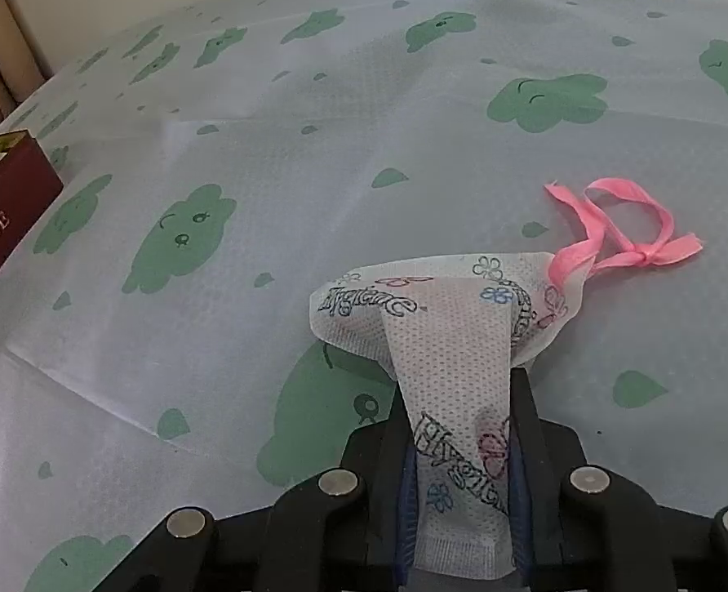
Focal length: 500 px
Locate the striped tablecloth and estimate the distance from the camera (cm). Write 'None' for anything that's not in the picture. None
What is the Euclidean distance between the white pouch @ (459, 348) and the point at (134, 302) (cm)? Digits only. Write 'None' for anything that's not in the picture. 15.3
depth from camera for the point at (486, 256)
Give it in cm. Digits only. 13.7
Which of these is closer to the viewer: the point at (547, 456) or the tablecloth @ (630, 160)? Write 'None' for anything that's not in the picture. point at (547, 456)
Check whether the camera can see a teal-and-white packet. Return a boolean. False
